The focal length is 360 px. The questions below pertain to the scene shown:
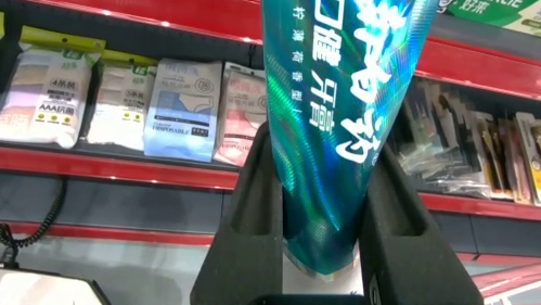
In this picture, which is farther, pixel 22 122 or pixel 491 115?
pixel 491 115

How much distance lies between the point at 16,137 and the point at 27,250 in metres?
0.51

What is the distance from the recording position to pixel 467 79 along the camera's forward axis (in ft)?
1.22

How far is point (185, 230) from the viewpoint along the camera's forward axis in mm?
1012

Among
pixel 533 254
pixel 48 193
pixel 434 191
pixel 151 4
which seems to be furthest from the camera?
pixel 533 254

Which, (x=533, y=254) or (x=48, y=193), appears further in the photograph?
(x=533, y=254)

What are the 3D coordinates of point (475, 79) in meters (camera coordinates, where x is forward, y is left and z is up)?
(0.374, -0.222, 0.079)

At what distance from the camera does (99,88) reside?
669mm

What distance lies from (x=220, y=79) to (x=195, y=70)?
0.05m

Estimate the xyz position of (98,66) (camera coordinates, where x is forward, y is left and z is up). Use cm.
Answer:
(69.1, 33.7, 16.6)

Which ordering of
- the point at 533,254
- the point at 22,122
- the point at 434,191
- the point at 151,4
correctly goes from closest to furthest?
the point at 151,4, the point at 22,122, the point at 434,191, the point at 533,254

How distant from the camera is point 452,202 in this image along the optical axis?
2.614ft

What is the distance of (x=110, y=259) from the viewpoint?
0.99 m

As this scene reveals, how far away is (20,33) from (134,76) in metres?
0.22

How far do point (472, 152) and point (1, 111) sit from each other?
93.8 centimetres

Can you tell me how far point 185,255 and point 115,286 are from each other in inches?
7.61

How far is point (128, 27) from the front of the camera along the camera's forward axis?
28.74 inches

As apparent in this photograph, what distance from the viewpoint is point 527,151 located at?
853 millimetres

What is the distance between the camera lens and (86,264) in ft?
3.20

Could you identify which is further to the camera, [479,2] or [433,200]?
[433,200]

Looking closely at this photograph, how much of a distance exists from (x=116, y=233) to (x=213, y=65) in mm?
560

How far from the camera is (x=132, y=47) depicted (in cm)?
72.9

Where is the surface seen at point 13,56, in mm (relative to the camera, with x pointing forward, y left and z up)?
(658, 473, 176)
